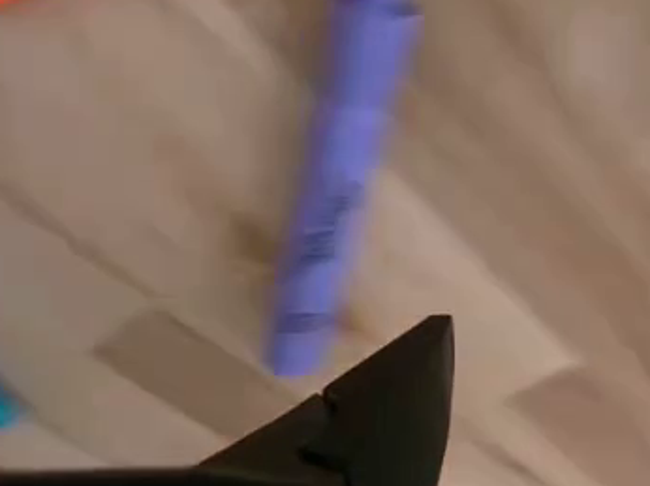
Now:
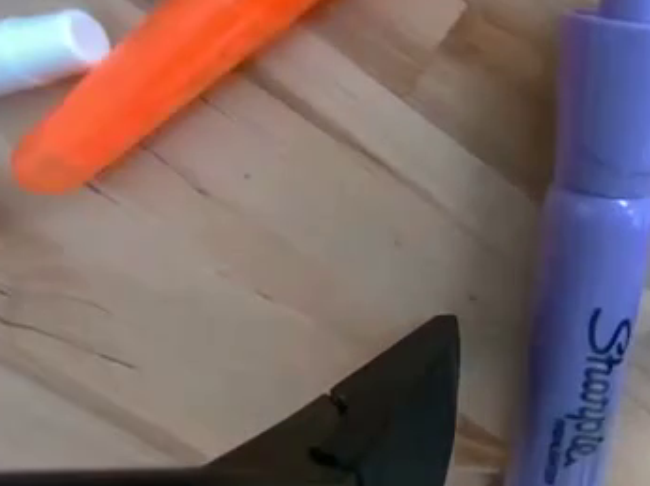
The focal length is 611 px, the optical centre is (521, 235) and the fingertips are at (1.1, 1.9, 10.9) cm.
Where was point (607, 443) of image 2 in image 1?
[342, 250]
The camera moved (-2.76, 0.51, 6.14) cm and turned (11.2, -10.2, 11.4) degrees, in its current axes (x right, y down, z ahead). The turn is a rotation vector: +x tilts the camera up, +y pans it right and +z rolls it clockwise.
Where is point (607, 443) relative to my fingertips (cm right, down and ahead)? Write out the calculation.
Match in image 1: (342, 250)
Lens distortion: small
Corrected for the turn = (342, 250) rotated by (-11.2, 10.2, -11.4) degrees = (470, 393)
Parallax in x = 470 − 607 = -137 px
Pixels from centre = 470 − 521 = -51 px
Depth = (focal length × move right − pixels from centre × move ahead) ÷ parallax = (611 × (-2.76) − (-51) × 6.14) ÷ (-137) = (-1686.36 − (-313.14)) ÷ (-137) = -1373.22 ÷ (-137) = 10.0 cm
Right of the camera = (x − centre x) × depth ÷ focal length = (607 − 521) × 10.0 ÷ 611 = 1.4 cm
Down from the camera = (y − centre y) × depth ÷ focal length = (443 − 235) × 10.0 ÷ 611 = 3.4 cm
Offset = (right, down, depth) − fingertips = (1.4, 3.4, 10.0) − (1.1, 1.9, 10.9) = (0.3, 1.5, -0.9) cm
Is that point where the fingertips would close? maybe
